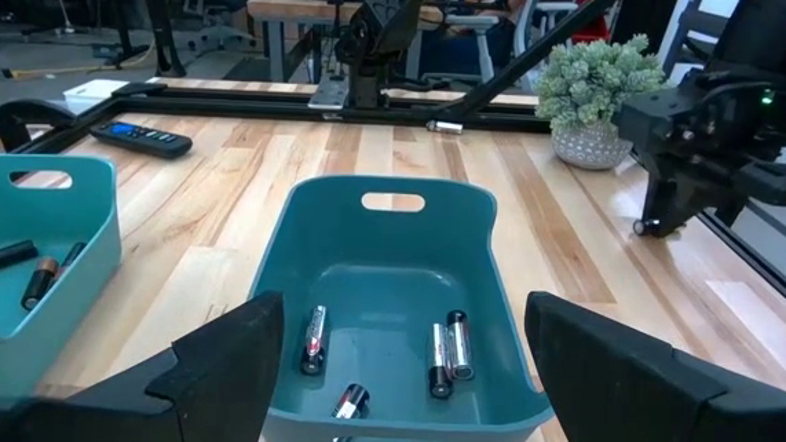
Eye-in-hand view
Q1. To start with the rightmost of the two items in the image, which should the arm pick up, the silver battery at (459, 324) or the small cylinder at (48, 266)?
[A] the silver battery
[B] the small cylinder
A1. [A]

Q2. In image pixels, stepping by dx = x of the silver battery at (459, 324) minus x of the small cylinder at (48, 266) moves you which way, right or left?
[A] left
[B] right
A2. [B]

